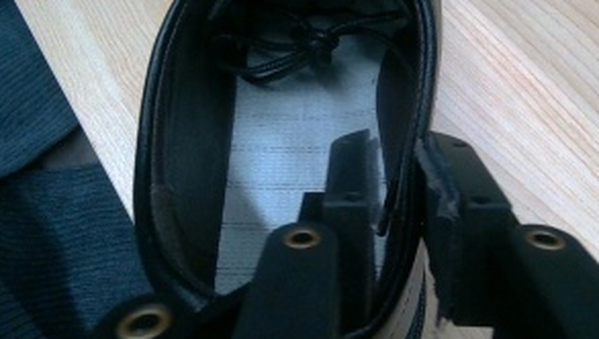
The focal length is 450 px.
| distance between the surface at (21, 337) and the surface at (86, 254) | 44 mm |
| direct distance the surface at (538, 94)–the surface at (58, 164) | 238 mm |
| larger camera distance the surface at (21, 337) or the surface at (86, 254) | The surface at (86, 254) |
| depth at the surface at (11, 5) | 272 mm |
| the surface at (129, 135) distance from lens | 211 mm |
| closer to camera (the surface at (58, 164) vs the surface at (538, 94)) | The surface at (538, 94) |
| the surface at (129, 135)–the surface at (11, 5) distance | 134 mm |
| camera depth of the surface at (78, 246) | 226 mm |
